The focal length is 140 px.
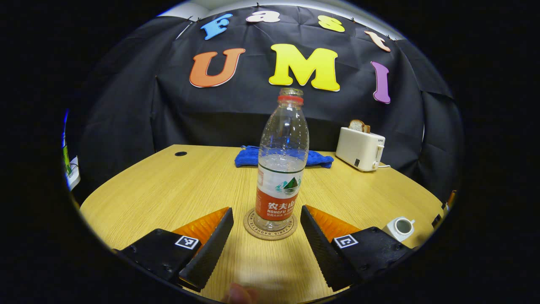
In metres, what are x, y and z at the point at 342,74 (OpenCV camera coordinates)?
(0.383, -0.477, 0.506)

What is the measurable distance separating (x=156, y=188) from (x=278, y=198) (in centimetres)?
28.7

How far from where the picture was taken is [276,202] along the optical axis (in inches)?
5.87

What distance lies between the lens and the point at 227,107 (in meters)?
0.56

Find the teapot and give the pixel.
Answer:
(398, 228)

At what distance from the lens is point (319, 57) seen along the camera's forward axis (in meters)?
0.48

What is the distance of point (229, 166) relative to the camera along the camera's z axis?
0.41 m

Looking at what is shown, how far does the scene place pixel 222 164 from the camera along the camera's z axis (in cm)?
42.4

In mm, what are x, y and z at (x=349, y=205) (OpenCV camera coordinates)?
(177, 126, 237)

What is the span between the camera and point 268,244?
15.4 centimetres

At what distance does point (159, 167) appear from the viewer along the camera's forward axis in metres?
0.32

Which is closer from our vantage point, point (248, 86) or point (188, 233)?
point (188, 233)

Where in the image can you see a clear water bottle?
(282, 169)

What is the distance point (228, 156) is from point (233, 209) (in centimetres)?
30.6

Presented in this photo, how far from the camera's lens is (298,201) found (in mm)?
259

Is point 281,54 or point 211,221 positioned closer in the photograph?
point 211,221

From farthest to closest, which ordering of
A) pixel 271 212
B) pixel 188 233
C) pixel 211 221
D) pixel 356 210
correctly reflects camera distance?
pixel 356 210
pixel 271 212
pixel 211 221
pixel 188 233

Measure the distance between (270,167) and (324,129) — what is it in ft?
1.83

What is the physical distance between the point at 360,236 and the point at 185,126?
0.76 m

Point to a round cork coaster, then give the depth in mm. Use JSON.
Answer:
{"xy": [270, 235], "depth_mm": 165}
